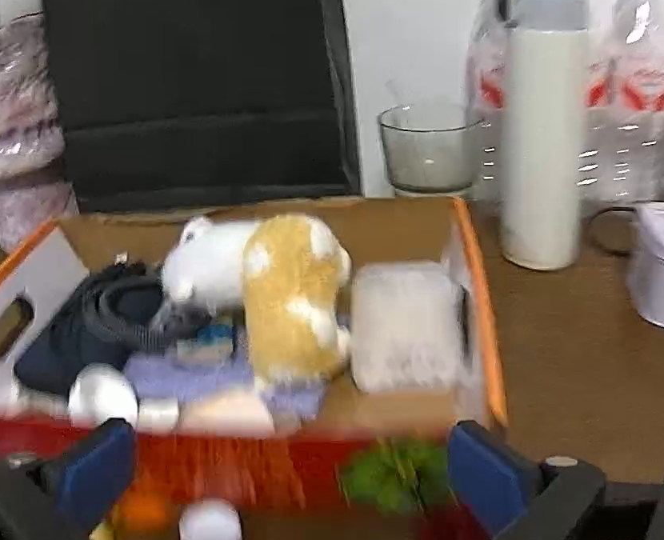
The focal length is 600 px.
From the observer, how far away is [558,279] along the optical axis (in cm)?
42.8

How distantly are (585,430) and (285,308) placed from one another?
0.588 feet

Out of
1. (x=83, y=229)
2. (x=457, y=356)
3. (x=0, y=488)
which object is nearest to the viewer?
(x=0, y=488)

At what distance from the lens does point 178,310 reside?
0.363m

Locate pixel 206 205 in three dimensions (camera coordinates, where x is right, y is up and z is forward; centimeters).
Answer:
(-10.5, 5.5, 48.9)

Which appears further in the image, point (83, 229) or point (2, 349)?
point (83, 229)

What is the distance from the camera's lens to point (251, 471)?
24.6 cm

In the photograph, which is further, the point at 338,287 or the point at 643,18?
the point at 643,18

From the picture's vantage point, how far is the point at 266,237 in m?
0.337

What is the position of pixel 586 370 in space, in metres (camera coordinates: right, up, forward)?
(0.157, -0.061, 0.339)

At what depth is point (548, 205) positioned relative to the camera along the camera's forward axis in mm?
413

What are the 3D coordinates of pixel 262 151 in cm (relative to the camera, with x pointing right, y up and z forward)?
(-5.4, 9.3, 45.8)

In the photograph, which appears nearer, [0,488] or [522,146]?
[0,488]

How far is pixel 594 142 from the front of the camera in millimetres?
481

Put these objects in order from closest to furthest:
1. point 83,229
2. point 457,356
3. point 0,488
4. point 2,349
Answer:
point 0,488
point 457,356
point 2,349
point 83,229

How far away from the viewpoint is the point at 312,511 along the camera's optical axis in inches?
10.30

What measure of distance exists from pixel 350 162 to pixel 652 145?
277 mm

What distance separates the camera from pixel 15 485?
7.6cm

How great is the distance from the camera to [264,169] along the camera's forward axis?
46.5cm

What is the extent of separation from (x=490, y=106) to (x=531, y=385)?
245mm

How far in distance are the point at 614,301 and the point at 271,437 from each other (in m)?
0.285

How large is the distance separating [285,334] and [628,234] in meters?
0.328

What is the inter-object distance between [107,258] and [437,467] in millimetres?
329
